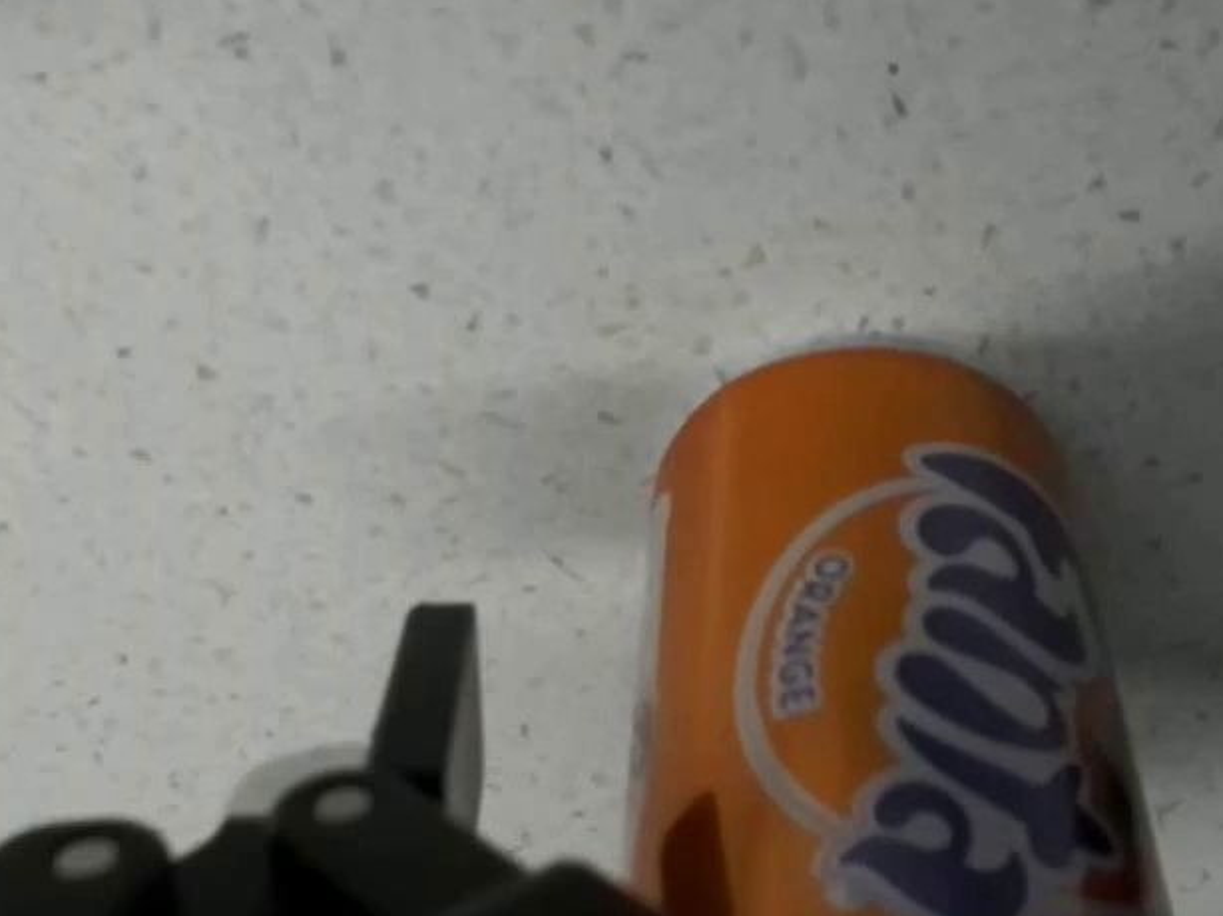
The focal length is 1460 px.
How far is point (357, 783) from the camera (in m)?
0.118
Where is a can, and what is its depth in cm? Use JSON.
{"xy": [887, 833], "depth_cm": 13.0}
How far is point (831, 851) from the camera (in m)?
0.131
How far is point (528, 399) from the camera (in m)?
0.196
